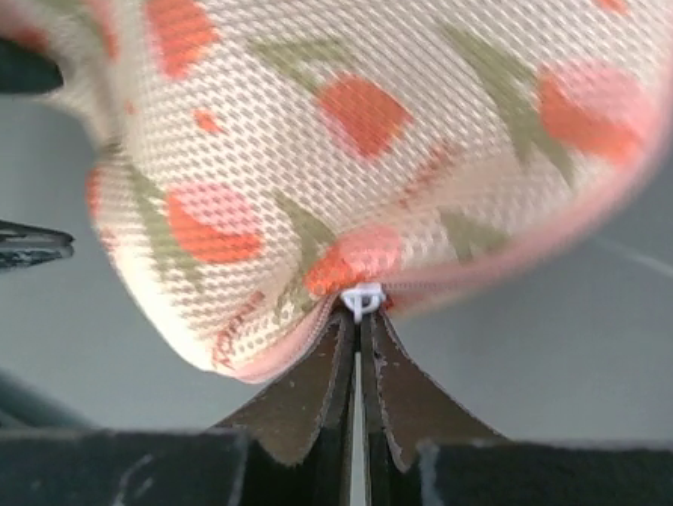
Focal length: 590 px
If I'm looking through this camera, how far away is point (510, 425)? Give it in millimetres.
Around 234 millimetres.

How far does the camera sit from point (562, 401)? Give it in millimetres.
The camera is 226 millimetres from point (562, 401).

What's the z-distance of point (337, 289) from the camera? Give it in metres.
I'd estimate 0.133 metres.

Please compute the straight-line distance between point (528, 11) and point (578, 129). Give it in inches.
I'd say 1.1 inches.

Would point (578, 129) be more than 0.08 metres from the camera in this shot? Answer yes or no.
yes

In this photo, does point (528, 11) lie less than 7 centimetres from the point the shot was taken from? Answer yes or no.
no

